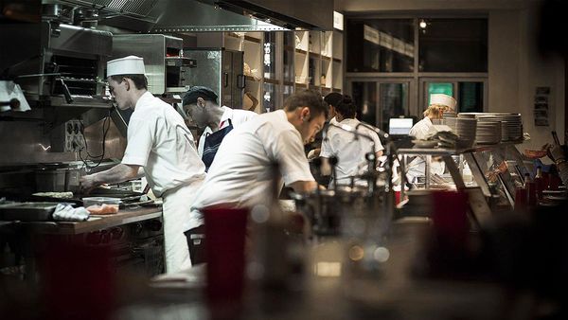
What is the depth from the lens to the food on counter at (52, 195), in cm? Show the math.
Edges: (32, 195), (73, 195)
Real size across the view ≈ 20.5 cm
Size in pixels = 73 - 32 = 41 px
Focal length ≈ 960 px
Distance from the camera = focal length * real size / size in pixels = 960 * 20.5 / 41 = 480.0 cm
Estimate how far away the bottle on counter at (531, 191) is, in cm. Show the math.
Edges: (529, 174), (531, 205)
Real size across the view ≈ 16.2 cm
Size in pixels = sqrt((531 - 529)^2 + (205 - 174)^2) = 31 px
Distance from the camera = focal length * real size / size in pixels = 960 * 16.2 / 31 = 501.7 cm
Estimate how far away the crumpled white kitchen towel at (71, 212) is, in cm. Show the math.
Edges: (53, 212), (90, 213)
Real size across the view ≈ 16.4 cm
Size in pixels = sqrt((90 - 53)^2 + (213 - 212)^2) = 37 px
Distance from the camera = focal length * real size / size in pixels = 960 * 16.4 / 37 = 425.5 cm
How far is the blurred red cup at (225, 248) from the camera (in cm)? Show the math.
Edges: (225, 206), (225, 301)
Real size across the view ≈ 17.9 cm
Size in pixels = 301 - 206 = 95 px
Distance from the camera = focal length * real size / size in pixels = 960 * 17.9 / 95 = 180.9 cm
